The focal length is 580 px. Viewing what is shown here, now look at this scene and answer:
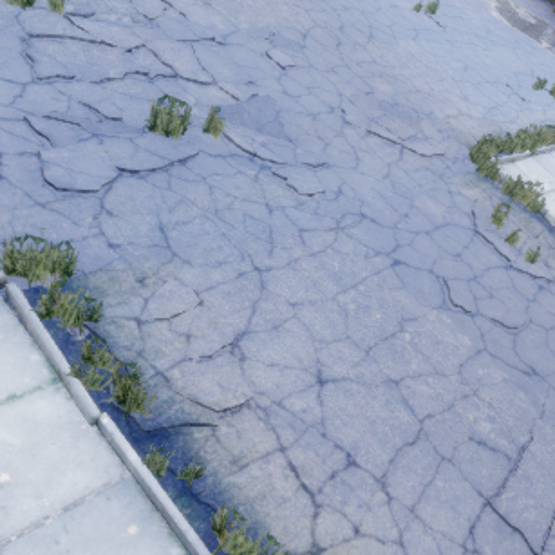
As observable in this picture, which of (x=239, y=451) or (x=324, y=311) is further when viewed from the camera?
(x=324, y=311)

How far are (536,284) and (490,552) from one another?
4939 mm

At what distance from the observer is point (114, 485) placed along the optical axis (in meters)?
4.51

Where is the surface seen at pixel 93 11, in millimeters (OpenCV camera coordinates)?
(-2604, -3844, 9507)

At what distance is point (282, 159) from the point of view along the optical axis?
858cm

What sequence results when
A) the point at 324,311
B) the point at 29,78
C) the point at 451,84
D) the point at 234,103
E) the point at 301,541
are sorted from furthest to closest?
the point at 451,84 > the point at 234,103 > the point at 29,78 > the point at 324,311 > the point at 301,541

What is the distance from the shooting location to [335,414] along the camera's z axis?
5.63m

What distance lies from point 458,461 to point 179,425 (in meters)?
2.86

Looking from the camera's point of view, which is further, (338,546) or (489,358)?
(489,358)

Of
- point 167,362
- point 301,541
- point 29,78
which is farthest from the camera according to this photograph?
point 29,78

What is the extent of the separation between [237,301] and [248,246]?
93 cm

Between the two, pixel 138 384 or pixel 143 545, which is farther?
pixel 138 384

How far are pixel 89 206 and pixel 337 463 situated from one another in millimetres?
3759

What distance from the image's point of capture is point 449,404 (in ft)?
20.5

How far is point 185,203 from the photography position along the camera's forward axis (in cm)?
720

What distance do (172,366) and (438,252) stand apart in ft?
15.1

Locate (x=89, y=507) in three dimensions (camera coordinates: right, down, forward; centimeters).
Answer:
(-134, 170, 434)

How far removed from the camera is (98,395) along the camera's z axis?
5.03 m

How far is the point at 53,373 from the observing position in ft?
16.6

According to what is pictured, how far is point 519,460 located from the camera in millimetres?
5960

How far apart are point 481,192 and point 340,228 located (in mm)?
3806

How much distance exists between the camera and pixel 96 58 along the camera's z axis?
28.5ft

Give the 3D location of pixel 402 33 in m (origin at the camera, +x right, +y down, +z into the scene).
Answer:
(3.23, -6.05, 14.87)
